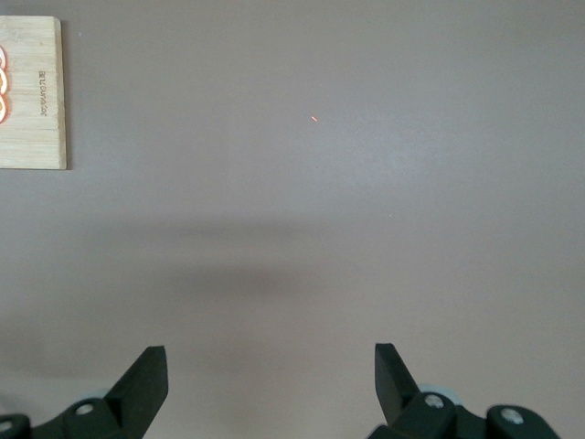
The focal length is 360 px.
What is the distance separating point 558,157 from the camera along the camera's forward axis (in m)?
0.536

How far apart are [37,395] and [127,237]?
34.4 centimetres

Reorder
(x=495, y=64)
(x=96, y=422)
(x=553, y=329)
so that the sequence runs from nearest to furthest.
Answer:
1. (x=96, y=422)
2. (x=495, y=64)
3. (x=553, y=329)

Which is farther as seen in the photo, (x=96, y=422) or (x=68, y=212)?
(x=68, y=212)

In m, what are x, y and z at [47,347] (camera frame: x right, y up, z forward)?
(-0.441, -0.225, 0.624)

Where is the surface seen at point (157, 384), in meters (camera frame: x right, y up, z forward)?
(-0.055, -0.065, 0.140)

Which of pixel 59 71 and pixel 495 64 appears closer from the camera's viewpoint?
pixel 495 64

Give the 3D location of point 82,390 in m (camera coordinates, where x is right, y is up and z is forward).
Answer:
(-0.380, -0.305, 0.628)

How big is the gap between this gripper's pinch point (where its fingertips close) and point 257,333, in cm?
45.5

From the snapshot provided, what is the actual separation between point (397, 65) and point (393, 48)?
2.7cm

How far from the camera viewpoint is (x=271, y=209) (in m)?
0.573

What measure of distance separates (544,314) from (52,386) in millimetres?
853

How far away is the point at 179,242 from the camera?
1.933 ft

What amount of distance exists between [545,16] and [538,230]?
317mm

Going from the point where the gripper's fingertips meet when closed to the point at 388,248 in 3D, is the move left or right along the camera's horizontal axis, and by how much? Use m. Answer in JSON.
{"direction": "right", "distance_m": 0.162}

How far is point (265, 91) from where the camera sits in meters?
0.554

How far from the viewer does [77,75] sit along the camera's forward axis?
1.871ft

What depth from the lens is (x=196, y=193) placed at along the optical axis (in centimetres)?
57.9

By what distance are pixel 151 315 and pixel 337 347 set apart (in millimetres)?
323

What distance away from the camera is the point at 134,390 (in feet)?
0.392

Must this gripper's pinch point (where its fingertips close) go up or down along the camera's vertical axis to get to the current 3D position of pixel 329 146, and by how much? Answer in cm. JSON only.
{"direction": "up", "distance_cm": 17.6}

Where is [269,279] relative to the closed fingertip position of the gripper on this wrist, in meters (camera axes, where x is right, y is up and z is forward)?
(-0.031, -0.037, 0.422)

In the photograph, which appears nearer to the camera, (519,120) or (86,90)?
(519,120)

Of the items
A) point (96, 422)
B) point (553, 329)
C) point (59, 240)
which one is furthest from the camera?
point (59, 240)

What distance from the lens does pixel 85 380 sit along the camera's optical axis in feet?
2.055

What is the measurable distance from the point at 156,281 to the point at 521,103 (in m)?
0.646

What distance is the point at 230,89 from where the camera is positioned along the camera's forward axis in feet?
1.829
